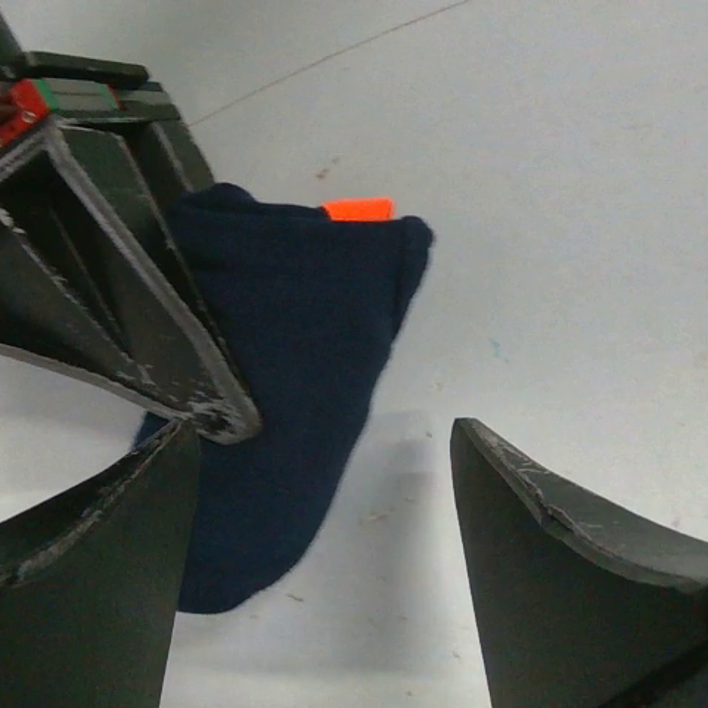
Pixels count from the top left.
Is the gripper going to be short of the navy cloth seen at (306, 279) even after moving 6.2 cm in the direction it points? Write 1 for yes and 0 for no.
0
